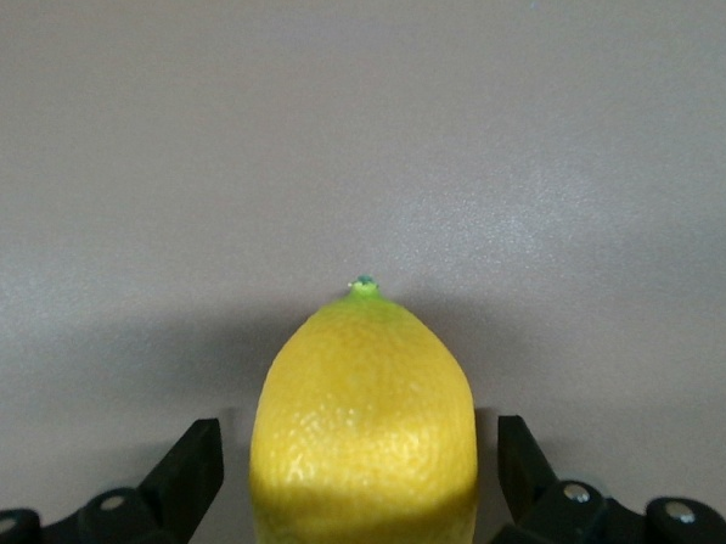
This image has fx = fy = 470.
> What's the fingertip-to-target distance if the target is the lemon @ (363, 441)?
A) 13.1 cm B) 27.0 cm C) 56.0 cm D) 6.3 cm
D
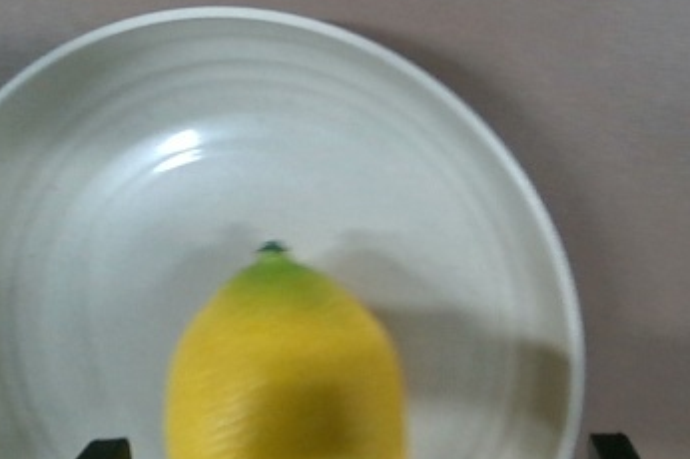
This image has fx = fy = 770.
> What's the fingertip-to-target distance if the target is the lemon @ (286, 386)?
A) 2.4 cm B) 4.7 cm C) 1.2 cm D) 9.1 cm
A
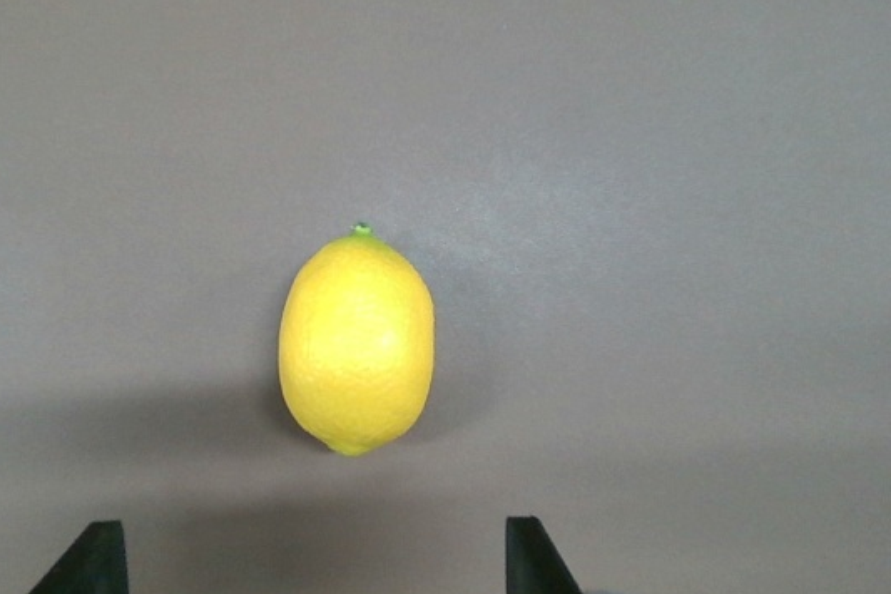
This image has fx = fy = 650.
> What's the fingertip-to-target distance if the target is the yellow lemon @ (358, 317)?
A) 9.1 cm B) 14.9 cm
A
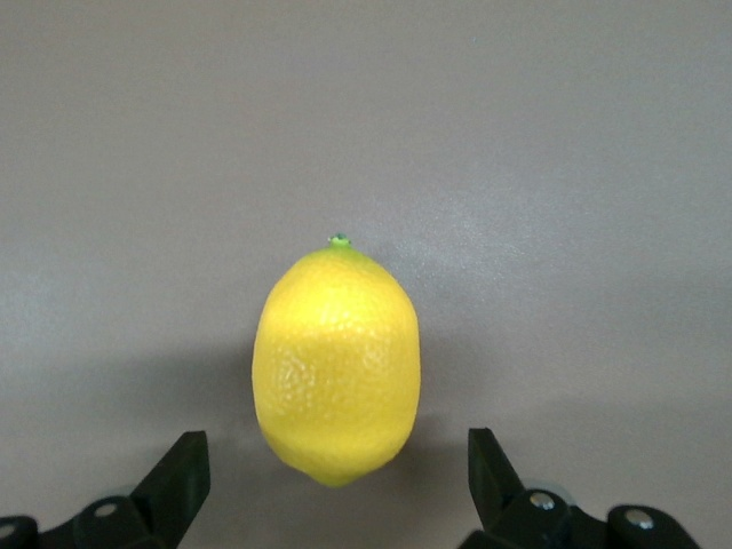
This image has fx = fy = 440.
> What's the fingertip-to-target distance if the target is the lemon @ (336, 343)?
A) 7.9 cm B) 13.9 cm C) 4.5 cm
C
